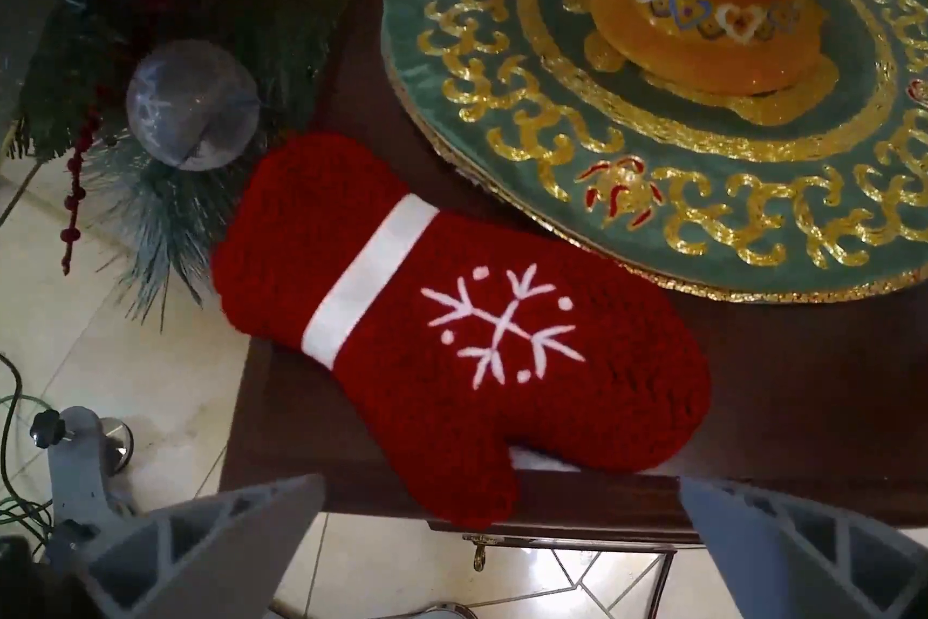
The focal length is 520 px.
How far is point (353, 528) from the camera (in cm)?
77.2
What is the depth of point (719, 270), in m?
0.146
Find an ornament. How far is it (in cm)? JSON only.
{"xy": [463, 334], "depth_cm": 12.1}
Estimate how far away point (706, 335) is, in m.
0.143
